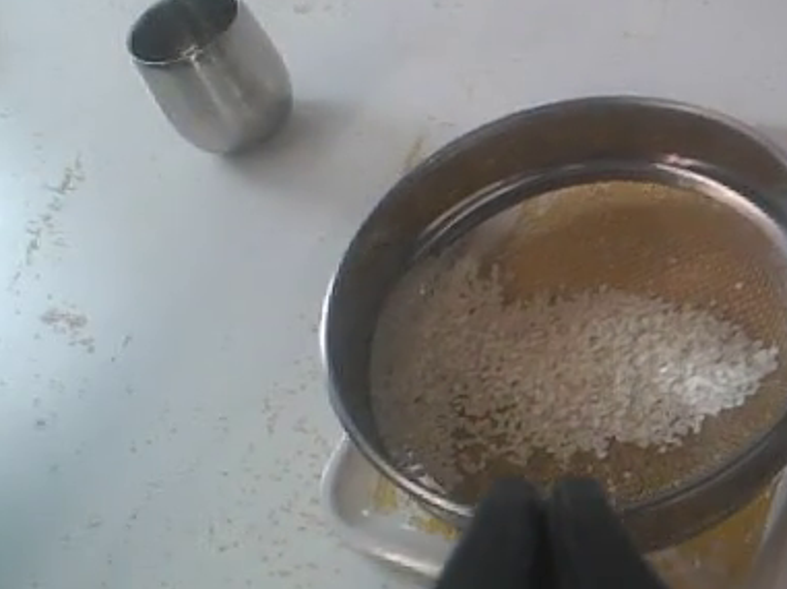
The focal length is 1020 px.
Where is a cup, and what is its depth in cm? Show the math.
Pixel: (209, 65)
Opposite edges: (159, 105), (266, 34)
Apparent span = sqrt((266 - 159)**2 + (105 - 34)**2) = 128 px
True span ~ 6.7 cm
Distance from the camera = focal length * true span / apparent span = 1020 * 6.7 / 128 = 53.4 cm
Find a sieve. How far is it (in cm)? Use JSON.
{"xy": [633, 195], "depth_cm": 46.7}
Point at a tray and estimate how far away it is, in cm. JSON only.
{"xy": [738, 575], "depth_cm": 36.0}
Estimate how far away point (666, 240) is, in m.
0.450
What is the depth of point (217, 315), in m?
0.502
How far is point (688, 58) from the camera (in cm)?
53.3
